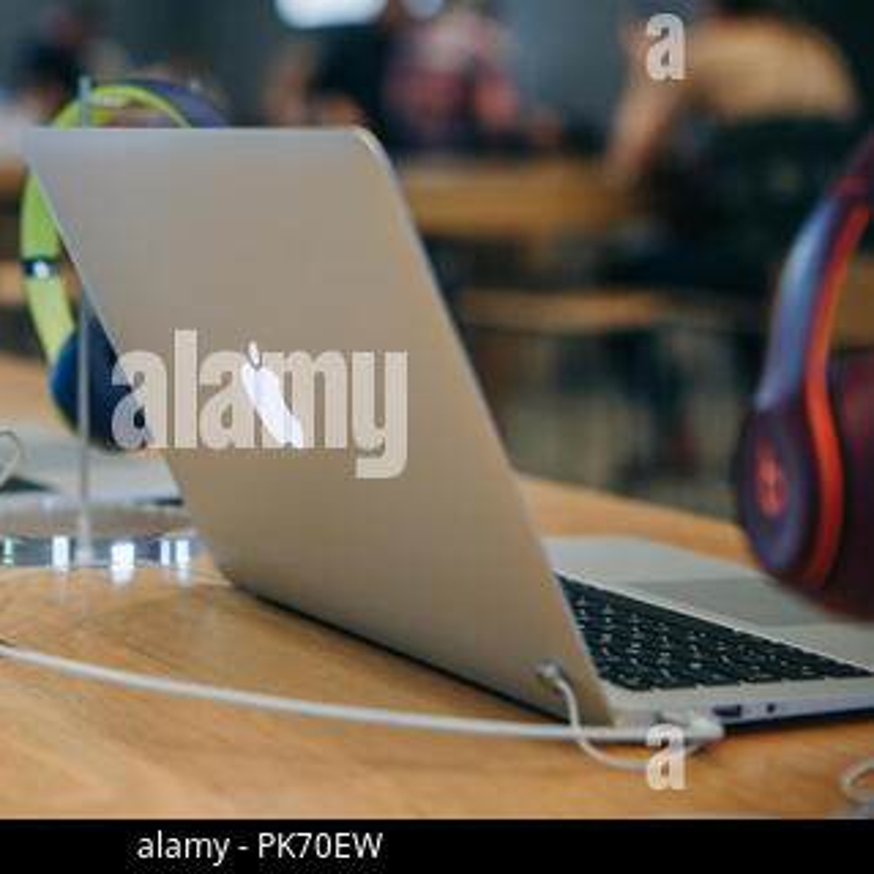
Compute the depth of the metal display stand at (83, 514) in camera coordinates. In metres, please.
1.244
Estimate the camera's range to the green headphone band at (42, 219). In metres, please.
1.335
Work out how far the spot at pixel (400, 457) is from the camera's viewpoint. In metres, please.
0.969
Guess how far the headphone ear cup at (777, 492) is from the lens. In metres, please.
0.882
What's the camera depth reading for the spot at pixel (449, 462), in metres?
0.939
